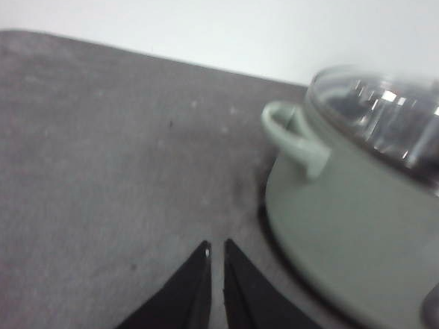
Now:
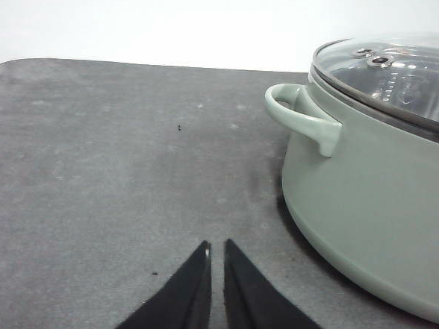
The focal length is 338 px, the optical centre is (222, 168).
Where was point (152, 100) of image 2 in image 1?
[147, 92]
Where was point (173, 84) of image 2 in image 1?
[169, 78]
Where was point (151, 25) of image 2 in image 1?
[154, 16]
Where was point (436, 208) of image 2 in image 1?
[404, 240]
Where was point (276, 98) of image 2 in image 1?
[272, 116]
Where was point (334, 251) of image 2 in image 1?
[306, 265]
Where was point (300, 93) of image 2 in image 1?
[295, 114]
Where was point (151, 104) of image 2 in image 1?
[145, 95]
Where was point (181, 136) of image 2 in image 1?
[171, 133]
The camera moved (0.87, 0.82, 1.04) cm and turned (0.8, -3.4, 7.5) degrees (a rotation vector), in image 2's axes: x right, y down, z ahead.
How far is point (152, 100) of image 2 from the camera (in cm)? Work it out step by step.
In image 1: (147, 92)
Lens distortion: small
Corrected for the turn = (147, 92) rotated by (-0.8, 3.4, -7.5) degrees = (159, 107)
Shift in x = 159 - 152 = 7 px, too small to triangulate
Depth ≈ 54.4 cm
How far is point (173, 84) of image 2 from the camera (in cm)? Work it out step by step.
In image 1: (169, 78)
Lens distortion: small
Corrected for the turn = (169, 78) rotated by (-0.8, 3.4, -7.5) degrees = (179, 90)
Shift in x = 179 - 173 = 6 px, too small to triangulate
Depth ≈ 61.6 cm
